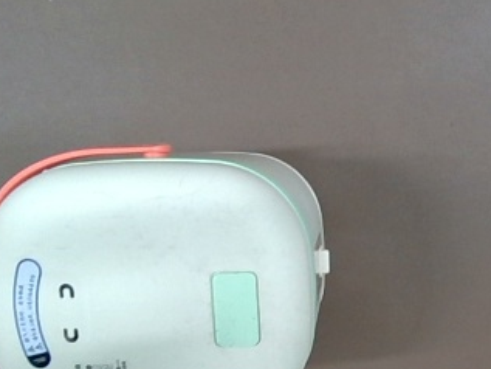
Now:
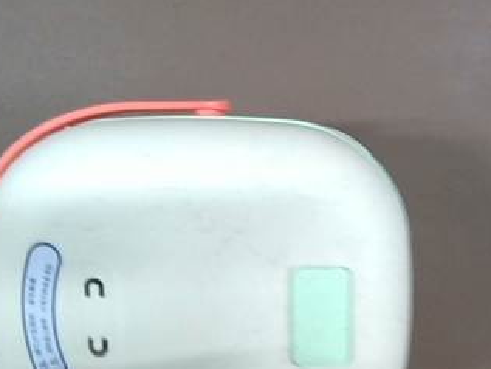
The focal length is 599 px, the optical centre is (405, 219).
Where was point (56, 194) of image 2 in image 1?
[36, 223]
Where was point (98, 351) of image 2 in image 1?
[71, 338]
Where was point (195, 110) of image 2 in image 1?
[144, 154]
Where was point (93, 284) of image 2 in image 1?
[65, 288]
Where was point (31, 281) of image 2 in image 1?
[20, 287]
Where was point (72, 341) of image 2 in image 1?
[51, 331]
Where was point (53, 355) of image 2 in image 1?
[38, 342]
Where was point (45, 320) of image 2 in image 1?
[31, 315]
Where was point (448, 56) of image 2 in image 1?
[369, 90]
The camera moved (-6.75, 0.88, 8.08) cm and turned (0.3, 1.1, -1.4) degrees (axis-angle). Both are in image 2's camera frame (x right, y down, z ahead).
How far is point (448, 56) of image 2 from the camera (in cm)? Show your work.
Same point in image 1: (369, 90)
Lens distortion: small
Without the rotation = (369, 90) rotated by (-0.3, -1.1, 1.4) degrees = (361, 92)
Parallax in x = 361 - 448 = -87 px
Pixels from centre = 361 - 405 = -44 px
Depth = (focal length × move right - pixels from centre × move ahead) / parallax = (599 × (-6.75) - (-44) × 8.08) / (-87) = (-4043.25 - (-355.52)) / (-87) = -3687.73 / (-87) = 42.4 cm
